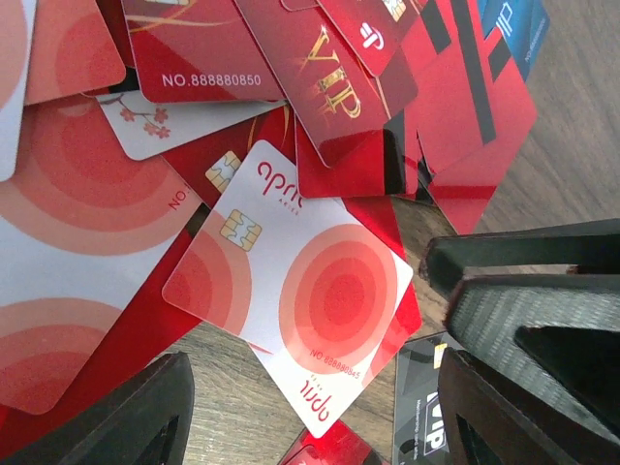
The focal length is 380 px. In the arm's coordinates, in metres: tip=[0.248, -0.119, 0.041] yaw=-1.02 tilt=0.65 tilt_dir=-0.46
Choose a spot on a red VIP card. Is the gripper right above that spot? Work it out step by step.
Red VIP card: pixel (181, 65)
Going straight down, the gripper lands at: (264, 337)
Gap right in the picture ~ -0.024 m
Gap up in the picture ~ 0.078 m
Picture right, in the arm's axes = (cos(yaw), sin(yaw)) = (cos(-1.02), sin(-1.02)) = (0.523, -0.852)
Picture up, in the arm's axes = (-sin(yaw), cos(yaw)) = (0.852, 0.523)
Move = gap right * picture right + gap up * picture up = -0.024 * (0.523, -0.852) + 0.078 * (0.852, 0.523) = (0.054, 0.061) m
New position = tip + move = (0.248, -0.119) + (0.054, 0.061) = (0.302, -0.058) m
Length of the move = sqrt(0.054**2 + 0.061**2) = 0.081 m
Lined up (within 0.02 m)? 0.081 >= 0.02, so no
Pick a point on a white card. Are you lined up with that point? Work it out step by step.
White card: pixel (147, 128)
Going straight down, the gripper lands at: (264, 337)
Gap right in the picture ~ -0.031 m
Gap up in the picture ~ 0.062 m
Picture right, in the arm's axes = (cos(yaw), sin(yaw)) = (cos(-1.02), sin(-1.02)) = (0.523, -0.852)
Picture up, in the arm's axes = (-sin(yaw), cos(yaw)) = (0.852, 0.523)
Move = gap right * picture right + gap up * picture up = -0.031 * (0.523, -0.852) + 0.062 * (0.852, 0.523) = (0.037, 0.059) m
New position = tip + move = (0.248, -0.119) + (0.037, 0.059) = (0.285, -0.060) m
Length of the move = sqrt(0.037**2 + 0.059**2) = 0.070 m
Lined up (within 0.02 m)? 0.070 >= 0.02, so no
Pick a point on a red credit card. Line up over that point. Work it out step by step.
Red credit card: pixel (373, 26)
Going straight down, the gripper lands at: (264, 337)
Gap right in the picture ~ 0.040 m
Gap up in the picture ~ 0.101 m
Picture right, in the arm's axes = (cos(yaw), sin(yaw)) = (cos(-1.02), sin(-1.02)) = (0.523, -0.852)
Picture up, in the arm's axes = (-sin(yaw), cos(yaw)) = (0.852, 0.523)
Move = gap right * picture right + gap up * picture up = 0.040 * (0.523, -0.852) + 0.101 * (0.852, 0.523) = (0.107, 0.019) m
New position = tip + move = (0.248, -0.119) + (0.107, 0.019) = (0.355, -0.100) m
Length of the move = sqrt(0.107**2 + 0.019**2) = 0.109 m
Lined up to begin with (within 0.02 m)? 0.109 >= 0.02, so no
